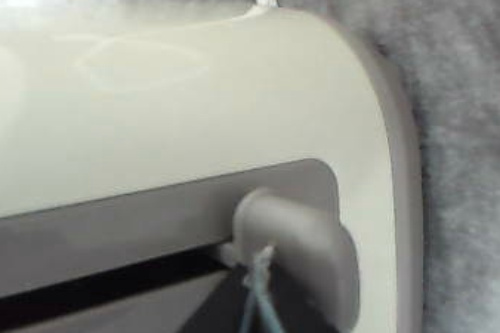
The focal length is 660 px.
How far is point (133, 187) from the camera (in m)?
0.134
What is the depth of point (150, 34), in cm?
15.2
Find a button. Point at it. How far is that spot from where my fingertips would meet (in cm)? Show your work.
Where the fingertips would meet: at (267, 276), depth ≈ 13.4 cm
Button: at (296, 231), depth ≈ 13.4 cm
Ahead = object depth - fingertip depth = 13.4 - 13.4 = 0.0 cm
Right of the fingertips ≈ 0.6 cm
Down from the fingertips ≈ -0.9 cm
Total distance = √(ahead² + right² + down²) = √(0.0² + 0.6² + (-0.9)²) = 1.1 cm
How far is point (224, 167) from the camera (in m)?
0.145
